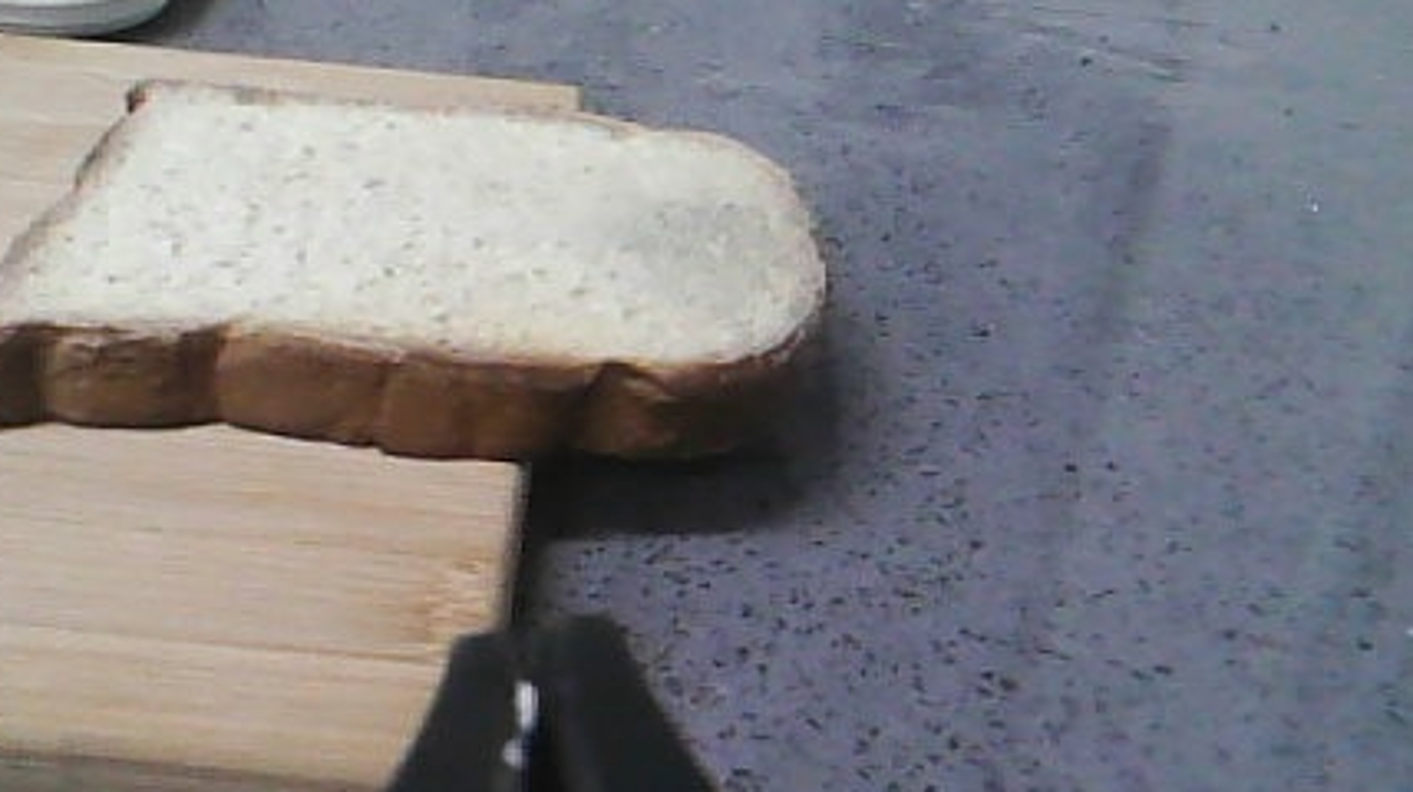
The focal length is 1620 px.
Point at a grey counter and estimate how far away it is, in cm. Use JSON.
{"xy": [1127, 381], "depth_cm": 31.8}
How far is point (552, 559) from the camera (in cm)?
25.8
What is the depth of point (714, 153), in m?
0.323
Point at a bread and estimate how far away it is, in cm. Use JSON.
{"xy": [417, 265], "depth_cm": 27.5}
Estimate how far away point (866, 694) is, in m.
0.233
